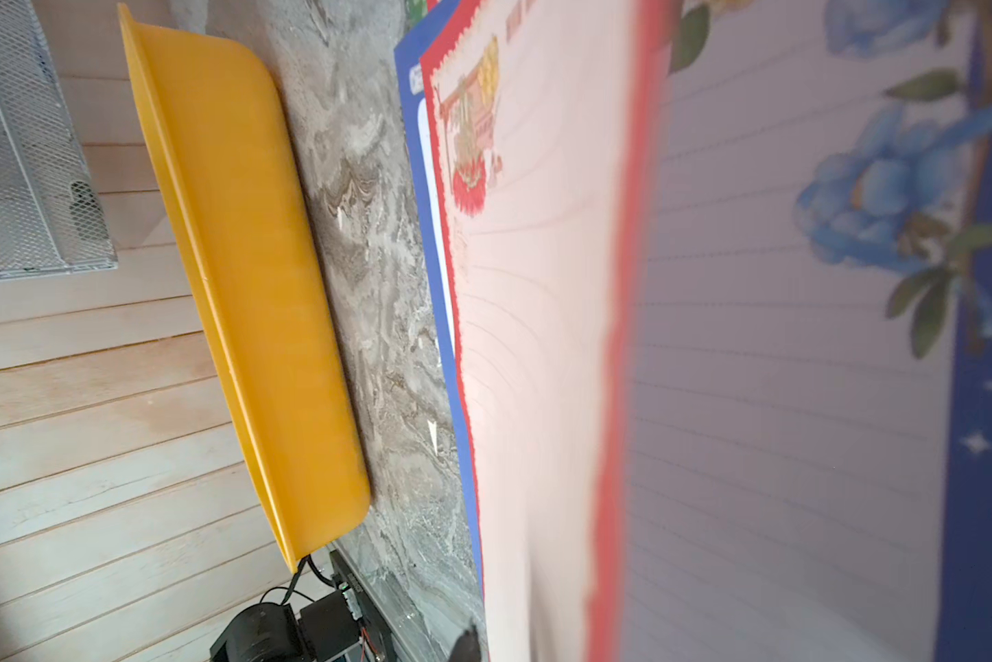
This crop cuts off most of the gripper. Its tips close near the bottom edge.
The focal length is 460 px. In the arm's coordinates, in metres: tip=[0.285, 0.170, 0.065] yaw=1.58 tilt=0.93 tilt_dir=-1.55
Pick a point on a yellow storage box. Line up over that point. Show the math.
Yellow storage box: at (206, 93)
Where the gripper would land: (669, 547)
Gap right in the picture ≈ -0.298 m
Gap up in the picture ≈ 0.112 m
Picture right, in the arm's axes = (cos(yaw), sin(yaw)) = (cos(1.58), sin(1.58)) = (-0.009, 1.000)
Picture up, in the arm's axes = (-sin(yaw), cos(yaw)) = (-1.000, -0.009)
Move = gap right × picture right + gap up × picture up = -0.298 × (-0.009, 1.000) + 0.112 × (-1.000, -0.009) = (-0.109, -0.299) m
New position = tip + move = (0.285, 0.170) + (-0.109, -0.299) = (0.176, -0.129) m
Distance to move = √((-0.109)² + (-0.299)²) = 0.318 m
Already lined up (within 0.02 m)? 0.318 ≥ 0.02, so no
